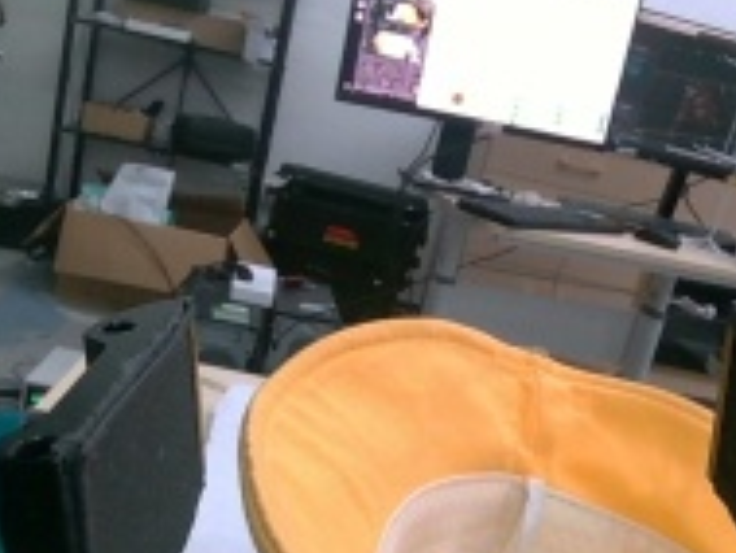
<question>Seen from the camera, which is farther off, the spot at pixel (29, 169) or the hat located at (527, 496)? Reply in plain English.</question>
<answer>Farther: the spot at pixel (29, 169)</answer>
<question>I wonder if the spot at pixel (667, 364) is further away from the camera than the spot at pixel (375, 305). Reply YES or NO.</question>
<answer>NO</answer>
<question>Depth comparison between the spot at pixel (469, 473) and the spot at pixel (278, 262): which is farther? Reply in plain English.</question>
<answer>The spot at pixel (278, 262), by depth.</answer>
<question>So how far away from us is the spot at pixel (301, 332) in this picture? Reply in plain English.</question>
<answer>1.78 meters or so.</answer>
